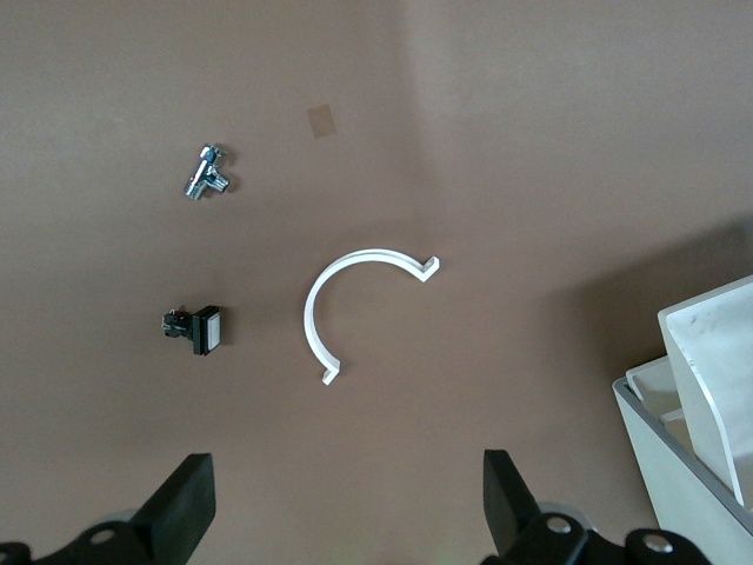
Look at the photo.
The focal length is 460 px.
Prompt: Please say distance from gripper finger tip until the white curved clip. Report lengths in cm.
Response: About 34.5 cm

